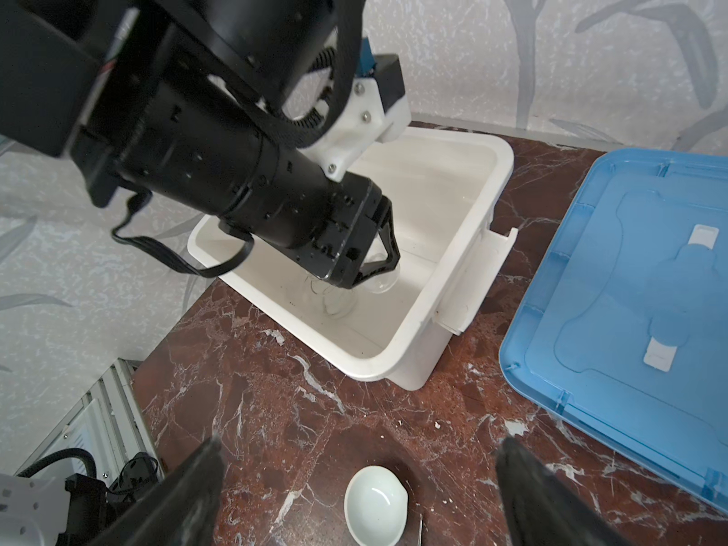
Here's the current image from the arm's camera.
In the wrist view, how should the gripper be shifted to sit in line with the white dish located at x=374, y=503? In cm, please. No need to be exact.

2 to the right, then 25 down

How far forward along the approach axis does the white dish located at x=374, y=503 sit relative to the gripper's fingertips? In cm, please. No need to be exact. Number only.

12

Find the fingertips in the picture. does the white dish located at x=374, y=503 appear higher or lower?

lower

